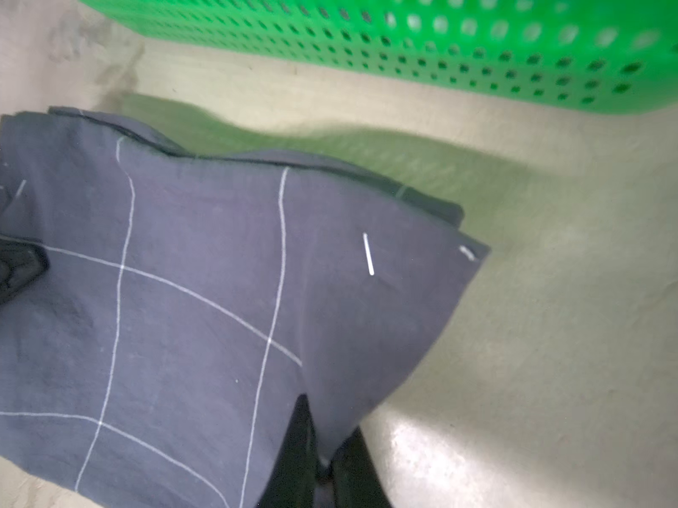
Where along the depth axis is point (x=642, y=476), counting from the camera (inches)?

around 4.2 inches

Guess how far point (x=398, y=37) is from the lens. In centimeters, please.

around 9.2 centimeters

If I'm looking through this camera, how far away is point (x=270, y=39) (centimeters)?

around 12.1 centimeters

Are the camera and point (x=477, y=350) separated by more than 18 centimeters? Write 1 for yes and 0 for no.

0

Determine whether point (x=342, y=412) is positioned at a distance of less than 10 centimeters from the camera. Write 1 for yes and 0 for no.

1

